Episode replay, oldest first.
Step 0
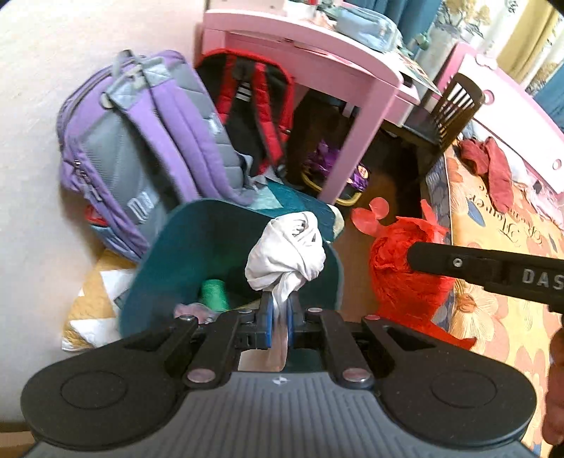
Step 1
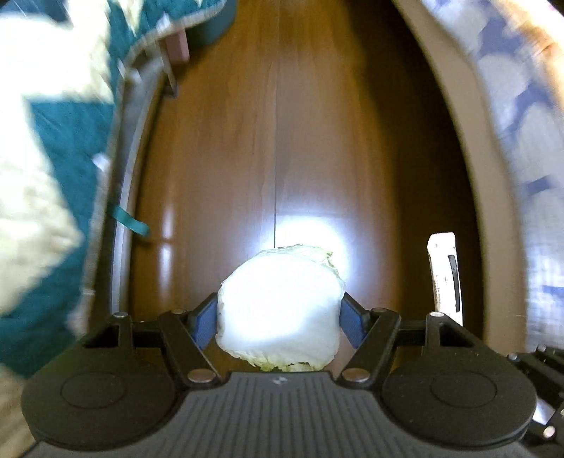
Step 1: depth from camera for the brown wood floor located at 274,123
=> 451 millimetres
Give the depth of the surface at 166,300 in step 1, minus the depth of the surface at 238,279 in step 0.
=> -110 millimetres
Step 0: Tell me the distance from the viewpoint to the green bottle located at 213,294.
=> 488 millimetres
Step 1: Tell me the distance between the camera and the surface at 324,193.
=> 438 millimetres
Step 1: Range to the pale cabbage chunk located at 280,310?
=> 133 millimetres
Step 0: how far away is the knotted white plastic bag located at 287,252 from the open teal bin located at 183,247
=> 251 millimetres
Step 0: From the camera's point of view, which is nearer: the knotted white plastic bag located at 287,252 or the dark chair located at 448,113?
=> the knotted white plastic bag
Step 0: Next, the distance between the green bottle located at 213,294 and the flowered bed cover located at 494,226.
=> 1123 millimetres
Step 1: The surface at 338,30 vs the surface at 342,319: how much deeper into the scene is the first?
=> 394 millimetres
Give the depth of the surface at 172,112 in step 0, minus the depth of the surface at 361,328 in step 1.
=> 285 millimetres
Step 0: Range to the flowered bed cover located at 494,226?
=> 858 millimetres
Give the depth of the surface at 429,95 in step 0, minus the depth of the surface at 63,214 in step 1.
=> 1147 millimetres
